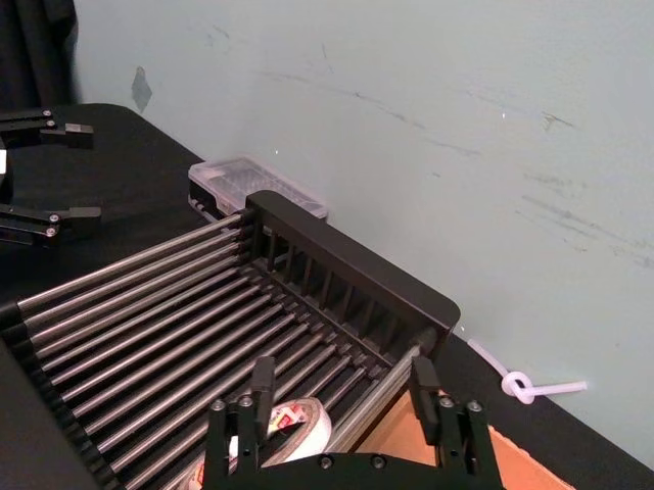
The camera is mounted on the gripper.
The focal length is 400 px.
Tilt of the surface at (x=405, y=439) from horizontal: 2 deg
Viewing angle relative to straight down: 56 deg
